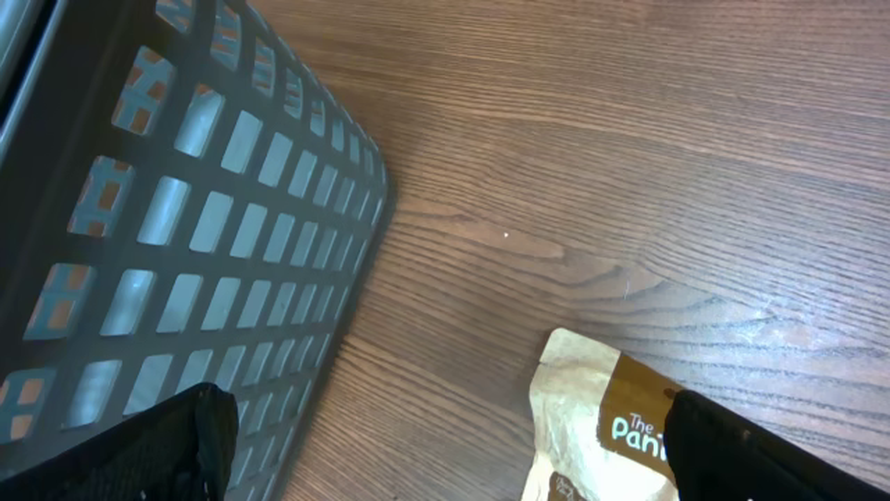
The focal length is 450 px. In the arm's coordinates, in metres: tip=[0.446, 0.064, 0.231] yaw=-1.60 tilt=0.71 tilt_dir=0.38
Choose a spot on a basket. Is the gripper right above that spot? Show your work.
Basket: at (210, 209)
Going straight down, the gripper lands at: (548, 360)
Error right in the picture ≈ -0.116 m
Error up in the picture ≈ 0.065 m
Picture right, in the arm's axes = (cos(yaw), sin(yaw)) = (cos(-1.60), sin(-1.60)) = (-0.029, -1.000)
Picture up, in the arm's axes = (-sin(yaw), cos(yaw)) = (1.000, -0.029)
Move = error right × picture right + error up × picture up = -0.116 × (-0.029, -1.000) + 0.065 × (1.000, -0.029) = (0.068, 0.114) m
Target = tip + move = (0.446, 0.064) + (0.068, 0.114) = (0.514, 0.178) m
Length of the move = √(0.068² + 0.114²) = 0.133 m
Lined up (within 0.02 m)? 0.133 ≥ 0.02, so no
